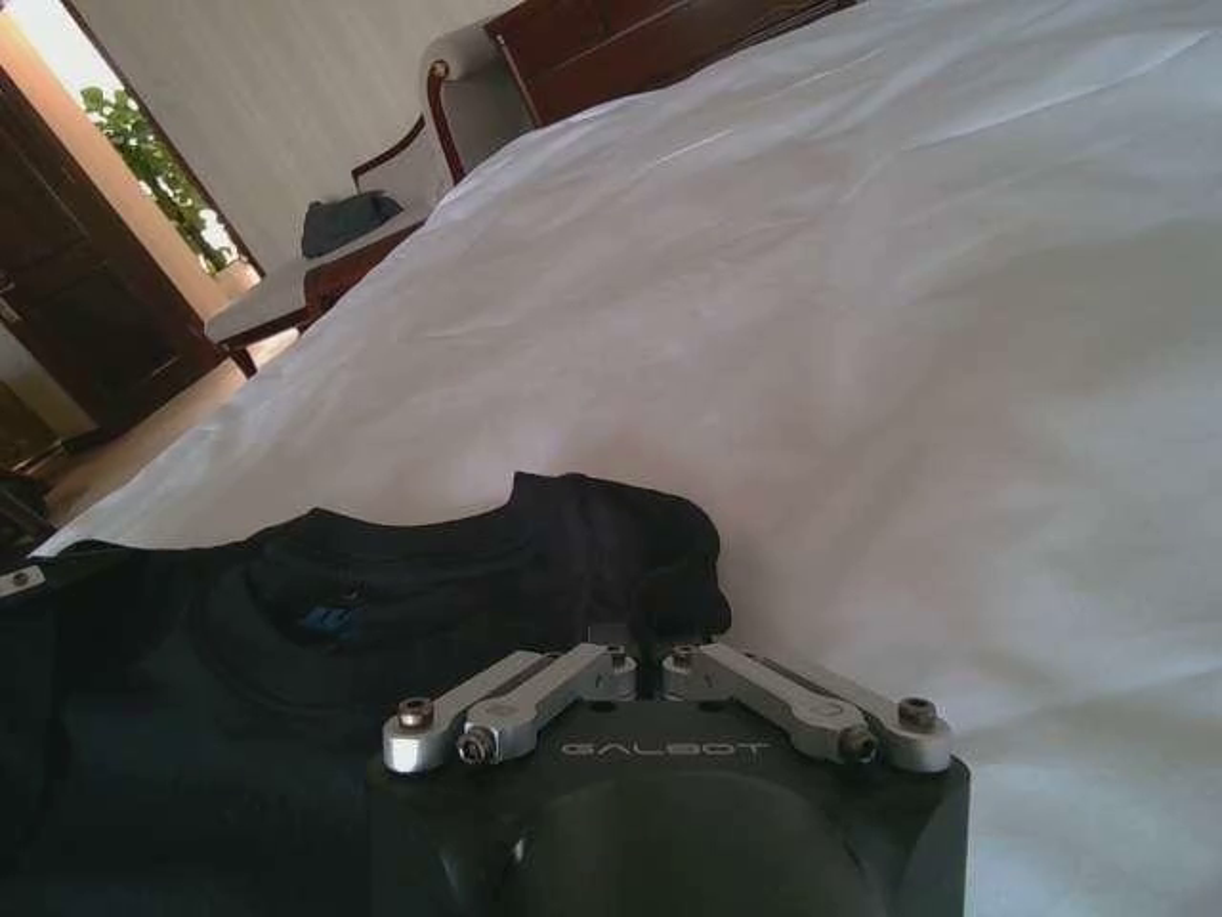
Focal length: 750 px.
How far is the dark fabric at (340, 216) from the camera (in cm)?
359.5
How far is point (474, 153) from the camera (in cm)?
268.9
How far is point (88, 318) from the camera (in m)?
4.178
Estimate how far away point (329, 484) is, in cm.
42.4
